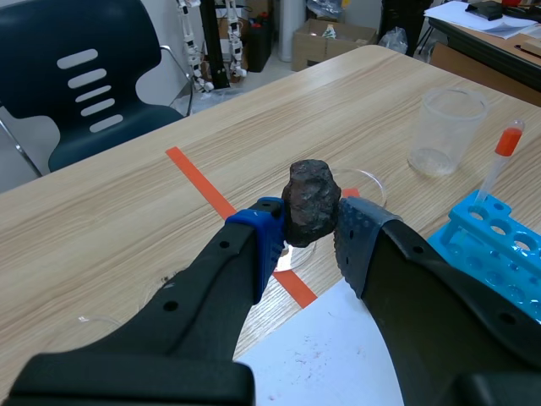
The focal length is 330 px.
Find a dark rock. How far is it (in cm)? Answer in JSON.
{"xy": [310, 194], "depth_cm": 13.9}
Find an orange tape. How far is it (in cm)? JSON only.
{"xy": [293, 285], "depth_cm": 34.7}
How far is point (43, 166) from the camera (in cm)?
125.4
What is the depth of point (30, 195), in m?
0.45
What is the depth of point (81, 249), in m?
0.39
